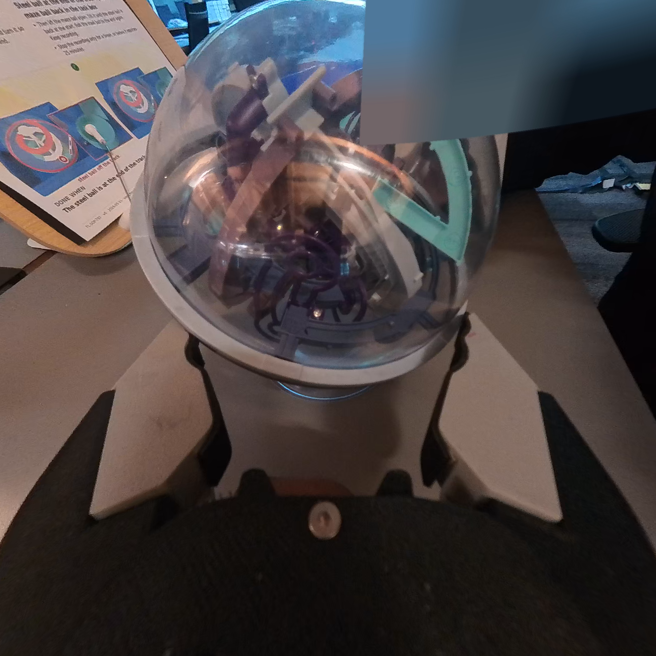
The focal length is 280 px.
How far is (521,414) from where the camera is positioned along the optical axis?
0.074 m

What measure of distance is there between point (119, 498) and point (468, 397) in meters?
0.087

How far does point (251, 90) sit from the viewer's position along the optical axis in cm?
8.8

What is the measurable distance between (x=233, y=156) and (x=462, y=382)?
10.0cm

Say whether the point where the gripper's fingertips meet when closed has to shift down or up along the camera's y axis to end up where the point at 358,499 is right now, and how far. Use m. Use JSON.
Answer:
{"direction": "down", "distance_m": 0.048}

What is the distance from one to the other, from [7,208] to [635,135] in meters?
0.567

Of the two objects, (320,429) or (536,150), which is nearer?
(320,429)

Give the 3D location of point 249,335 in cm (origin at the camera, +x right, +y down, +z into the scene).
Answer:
(-2.6, 0.2, 9.3)

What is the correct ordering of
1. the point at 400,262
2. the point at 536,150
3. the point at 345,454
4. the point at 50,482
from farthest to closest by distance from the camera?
the point at 536,150
the point at 345,454
the point at 400,262
the point at 50,482

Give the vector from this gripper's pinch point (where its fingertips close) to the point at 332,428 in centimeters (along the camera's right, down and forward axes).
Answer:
(0.3, 8.0, 2.6)

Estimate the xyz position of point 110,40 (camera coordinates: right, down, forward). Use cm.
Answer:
(-24.6, -32.5, 31.1)

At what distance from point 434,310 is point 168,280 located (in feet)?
0.305

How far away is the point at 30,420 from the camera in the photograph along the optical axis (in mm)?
203

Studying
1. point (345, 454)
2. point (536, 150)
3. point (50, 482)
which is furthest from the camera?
point (536, 150)

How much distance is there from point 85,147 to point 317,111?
32.2cm

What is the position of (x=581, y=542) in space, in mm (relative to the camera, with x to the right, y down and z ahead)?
(46, 39, 50)

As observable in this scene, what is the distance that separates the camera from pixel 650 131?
0.846ft

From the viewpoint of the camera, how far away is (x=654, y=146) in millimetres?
267

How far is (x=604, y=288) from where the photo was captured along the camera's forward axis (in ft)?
3.939

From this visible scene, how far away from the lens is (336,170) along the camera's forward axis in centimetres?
8.4

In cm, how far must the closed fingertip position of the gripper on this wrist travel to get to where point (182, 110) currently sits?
9.7

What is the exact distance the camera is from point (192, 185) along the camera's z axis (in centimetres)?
9.0

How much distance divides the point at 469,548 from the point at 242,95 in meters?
0.130

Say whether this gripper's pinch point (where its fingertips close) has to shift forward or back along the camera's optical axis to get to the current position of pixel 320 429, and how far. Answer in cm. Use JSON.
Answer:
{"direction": "forward", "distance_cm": 2.6}

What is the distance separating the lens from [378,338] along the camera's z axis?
0.097m

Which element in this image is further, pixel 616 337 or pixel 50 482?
pixel 616 337
